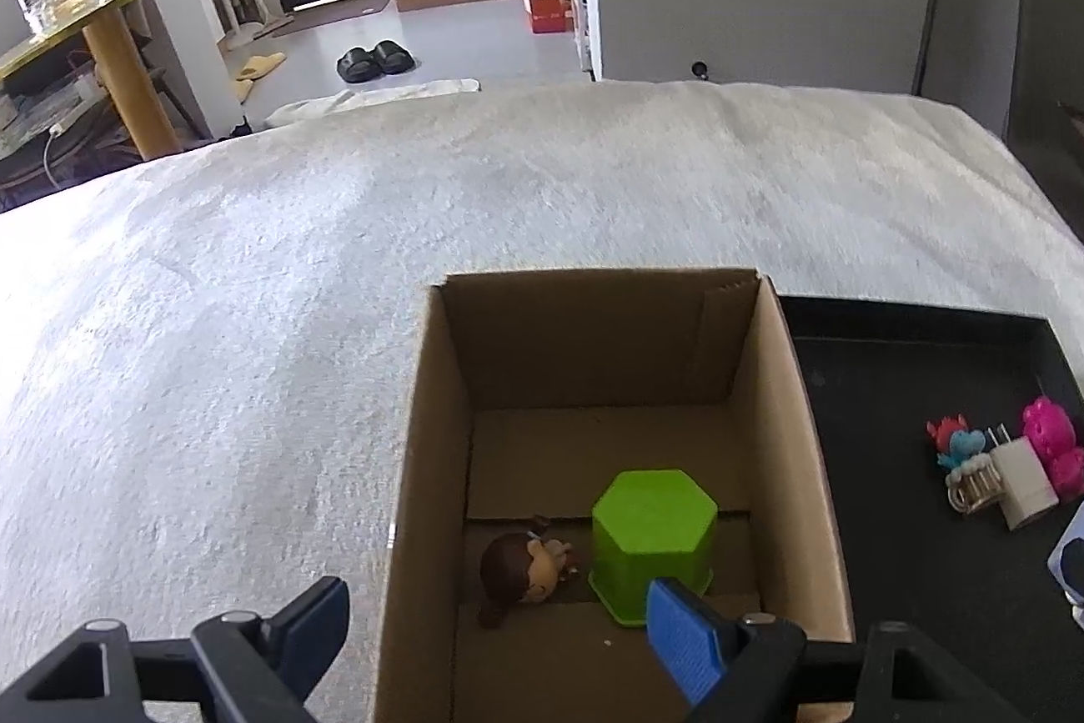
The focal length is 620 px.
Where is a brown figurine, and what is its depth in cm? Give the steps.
Position in the image: (524, 569)
Edges: (481, 579), (562, 580)
Size in pixels = √((562 - 481)² + (580 - 579)²) = 81 px
Physical size ≈ 3.4 cm
Depth = focal length × physical size / size in pixels = 620 × 3.4 / 81 = 26.0 cm
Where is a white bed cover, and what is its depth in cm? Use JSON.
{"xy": [135, 399], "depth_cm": 40.2}
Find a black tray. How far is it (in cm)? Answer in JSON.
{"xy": [885, 369], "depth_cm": 32.2}
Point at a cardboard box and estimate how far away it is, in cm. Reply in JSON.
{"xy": [548, 8], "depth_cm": 167.7}
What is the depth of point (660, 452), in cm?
30.4
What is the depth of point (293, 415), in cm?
36.4
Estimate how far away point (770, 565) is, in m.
0.247
